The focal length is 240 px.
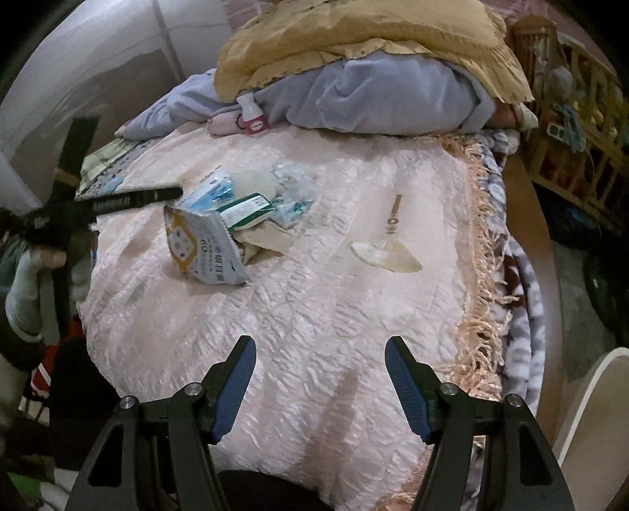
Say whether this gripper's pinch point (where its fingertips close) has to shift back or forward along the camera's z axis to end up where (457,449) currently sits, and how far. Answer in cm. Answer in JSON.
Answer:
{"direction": "back", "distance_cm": 8.3}

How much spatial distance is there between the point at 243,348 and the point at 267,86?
20.41 inches

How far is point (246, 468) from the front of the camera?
0.420 ft

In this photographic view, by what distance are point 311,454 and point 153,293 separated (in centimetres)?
24.6

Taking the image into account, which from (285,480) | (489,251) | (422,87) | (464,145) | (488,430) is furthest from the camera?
(464,145)

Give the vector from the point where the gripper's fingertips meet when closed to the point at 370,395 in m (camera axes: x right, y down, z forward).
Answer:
(0.033, 0.038, 0.010)

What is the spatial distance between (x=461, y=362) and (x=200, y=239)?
0.782 feet

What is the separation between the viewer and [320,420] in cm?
13.4

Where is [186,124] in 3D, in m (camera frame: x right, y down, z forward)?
(-0.481, -0.570, 0.666)

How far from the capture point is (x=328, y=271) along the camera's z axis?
208 millimetres

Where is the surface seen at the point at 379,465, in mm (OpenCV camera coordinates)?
(39, 114, 112)

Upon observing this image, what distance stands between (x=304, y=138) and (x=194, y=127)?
54.9 cm

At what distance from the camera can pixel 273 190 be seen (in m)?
0.266

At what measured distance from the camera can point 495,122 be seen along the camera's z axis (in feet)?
0.794

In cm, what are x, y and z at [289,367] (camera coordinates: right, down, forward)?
(-1.8, 6.1, 15.8)

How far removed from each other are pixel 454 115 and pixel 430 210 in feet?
0.573

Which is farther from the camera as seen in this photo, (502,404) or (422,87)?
(422,87)

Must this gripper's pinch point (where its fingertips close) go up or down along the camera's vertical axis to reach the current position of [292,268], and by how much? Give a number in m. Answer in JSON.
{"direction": "up", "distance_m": 0.046}

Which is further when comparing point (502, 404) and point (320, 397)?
point (320, 397)

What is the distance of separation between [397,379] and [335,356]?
65mm

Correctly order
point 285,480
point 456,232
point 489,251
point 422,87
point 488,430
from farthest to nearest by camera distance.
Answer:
1. point 422,87
2. point 456,232
3. point 489,251
4. point 285,480
5. point 488,430

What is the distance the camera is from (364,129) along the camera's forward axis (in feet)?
0.999

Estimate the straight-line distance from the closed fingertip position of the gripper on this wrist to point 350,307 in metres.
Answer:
0.057

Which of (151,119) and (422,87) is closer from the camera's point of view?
(422,87)

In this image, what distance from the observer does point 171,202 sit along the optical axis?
212 millimetres

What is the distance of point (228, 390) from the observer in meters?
0.075

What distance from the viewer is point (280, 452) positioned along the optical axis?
5.02 inches
